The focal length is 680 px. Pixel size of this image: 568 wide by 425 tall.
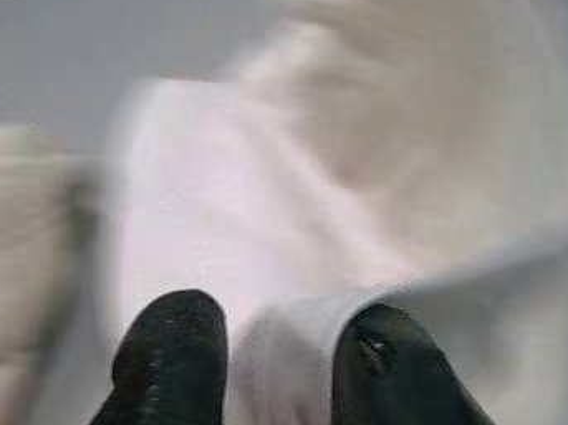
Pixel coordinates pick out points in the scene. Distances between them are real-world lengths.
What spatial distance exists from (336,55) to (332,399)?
0.755 ft

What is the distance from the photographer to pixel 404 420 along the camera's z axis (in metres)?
0.07

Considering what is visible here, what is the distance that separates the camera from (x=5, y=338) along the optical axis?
0.759ft

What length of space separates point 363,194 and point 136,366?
0.659 feet

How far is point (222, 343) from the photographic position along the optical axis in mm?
78

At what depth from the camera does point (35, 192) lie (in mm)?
249

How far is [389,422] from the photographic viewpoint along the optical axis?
0.216 feet

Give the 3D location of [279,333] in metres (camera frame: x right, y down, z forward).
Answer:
(-0.001, 0.017, 0.092)

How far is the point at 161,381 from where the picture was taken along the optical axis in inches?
2.63

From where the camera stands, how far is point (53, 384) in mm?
262

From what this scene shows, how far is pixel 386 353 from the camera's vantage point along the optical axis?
0.07 metres

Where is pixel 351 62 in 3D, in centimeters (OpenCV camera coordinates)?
(2.7, -6.2, 28.9)

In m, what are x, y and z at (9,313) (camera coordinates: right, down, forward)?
(-0.100, 0.037, 0.234)

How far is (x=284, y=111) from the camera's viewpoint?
11.69 inches
